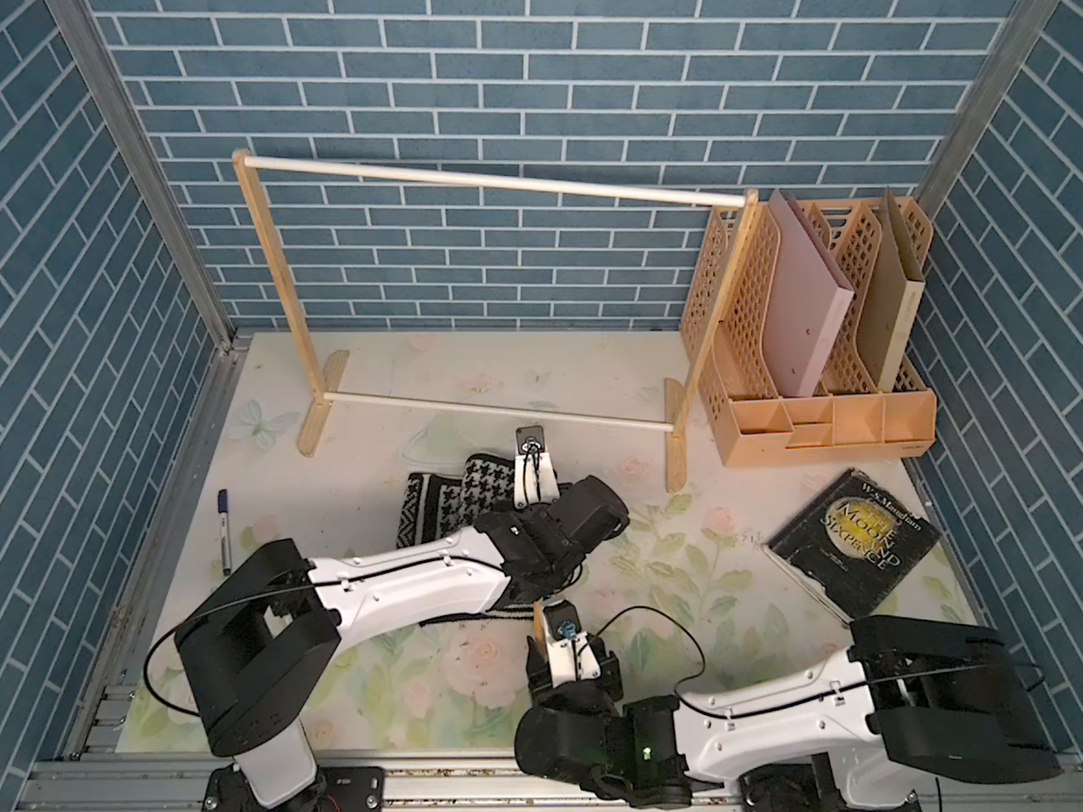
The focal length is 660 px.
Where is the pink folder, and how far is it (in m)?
(810, 296), 0.890 m
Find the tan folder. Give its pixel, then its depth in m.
(897, 284), 0.901 m
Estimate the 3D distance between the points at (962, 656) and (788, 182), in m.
0.777
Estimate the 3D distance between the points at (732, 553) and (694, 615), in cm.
12.0
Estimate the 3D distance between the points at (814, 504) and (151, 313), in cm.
106.6
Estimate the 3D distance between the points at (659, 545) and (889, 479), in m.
0.395
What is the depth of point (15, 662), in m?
0.746
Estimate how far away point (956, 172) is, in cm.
98.6
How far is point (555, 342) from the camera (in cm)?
123.7
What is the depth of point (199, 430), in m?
1.142
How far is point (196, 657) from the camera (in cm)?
46.8
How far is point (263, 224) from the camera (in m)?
0.843
